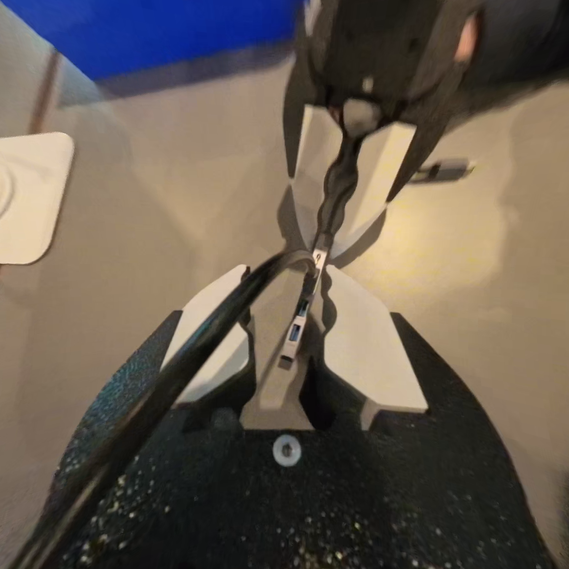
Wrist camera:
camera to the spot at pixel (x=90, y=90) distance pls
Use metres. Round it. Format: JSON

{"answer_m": 0.30}

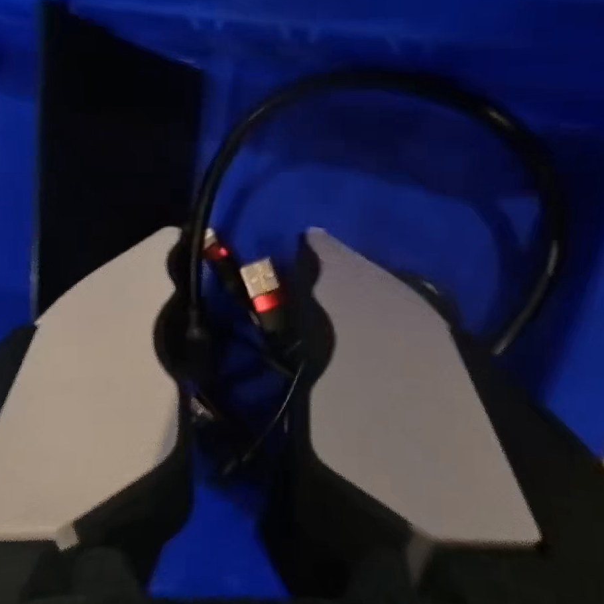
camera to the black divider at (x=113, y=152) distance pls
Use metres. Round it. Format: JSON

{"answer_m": 0.16}

